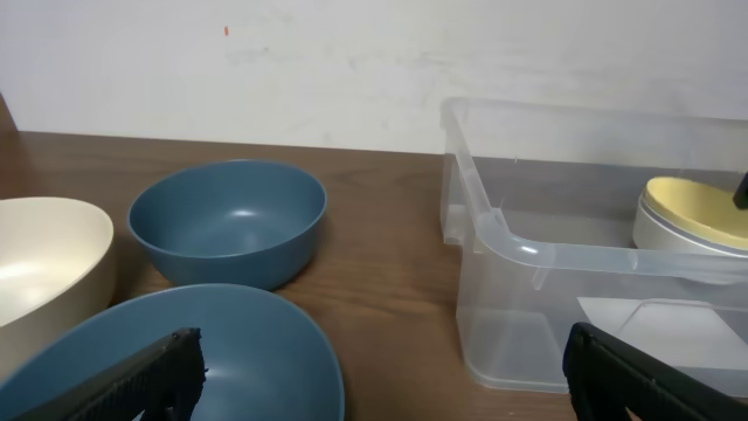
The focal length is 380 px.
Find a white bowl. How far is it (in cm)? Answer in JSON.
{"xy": [55, 228], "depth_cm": 33.2}
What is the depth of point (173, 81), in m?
0.554
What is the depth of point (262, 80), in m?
0.549
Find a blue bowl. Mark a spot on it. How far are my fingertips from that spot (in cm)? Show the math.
Where the fingertips would meet: at (372, 345), depth ≈ 9.5 cm
Blue bowl: at (224, 220), depth ≈ 40.1 cm
Ahead = object depth - fingertip depth = 40.1 - 9.5 = 30.6 cm
Right of the fingertips ≈ -16.0 cm
Down from the fingertips ≈ -2.4 cm
Distance = √(ahead² + right² + down²) = √(30.6² + (-16.0)² + (-2.4)²) = 34.6 cm
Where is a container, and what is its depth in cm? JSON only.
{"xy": [552, 165], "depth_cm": 43.9}
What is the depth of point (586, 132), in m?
0.419
